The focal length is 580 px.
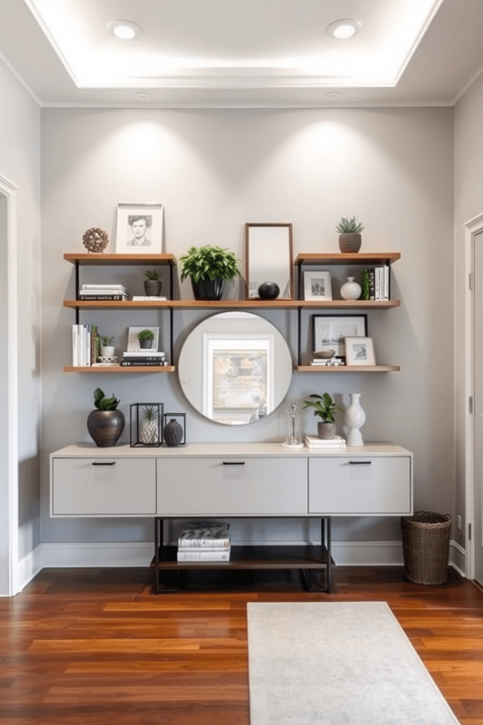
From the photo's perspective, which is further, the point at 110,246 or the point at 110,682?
the point at 110,246

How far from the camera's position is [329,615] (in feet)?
9.48

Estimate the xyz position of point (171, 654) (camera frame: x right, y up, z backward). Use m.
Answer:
(-0.31, -1.27, -2.52)

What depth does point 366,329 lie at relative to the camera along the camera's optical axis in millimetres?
3613

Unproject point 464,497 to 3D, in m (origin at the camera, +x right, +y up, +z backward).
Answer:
(1.33, -0.80, -3.46)

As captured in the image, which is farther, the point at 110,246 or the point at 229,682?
the point at 110,246

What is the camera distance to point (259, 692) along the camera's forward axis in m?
2.20

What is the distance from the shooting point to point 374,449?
3.32 meters

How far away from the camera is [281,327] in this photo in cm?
364

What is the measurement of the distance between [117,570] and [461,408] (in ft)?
7.61

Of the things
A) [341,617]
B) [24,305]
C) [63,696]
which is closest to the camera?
[63,696]

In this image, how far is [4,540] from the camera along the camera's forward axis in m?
3.16

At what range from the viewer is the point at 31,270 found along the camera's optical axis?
3486 mm

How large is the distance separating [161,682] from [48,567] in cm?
157

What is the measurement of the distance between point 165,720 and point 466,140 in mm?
3329

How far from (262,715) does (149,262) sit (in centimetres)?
244

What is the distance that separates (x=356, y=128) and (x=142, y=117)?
1.34 metres

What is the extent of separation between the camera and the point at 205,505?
321cm

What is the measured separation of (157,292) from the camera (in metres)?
3.46

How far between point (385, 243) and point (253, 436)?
1470mm

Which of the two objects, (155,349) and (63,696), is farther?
(155,349)

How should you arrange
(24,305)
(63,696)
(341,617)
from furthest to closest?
(24,305), (341,617), (63,696)

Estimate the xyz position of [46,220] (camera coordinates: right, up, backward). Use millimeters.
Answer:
(-1220, 888, -3623)
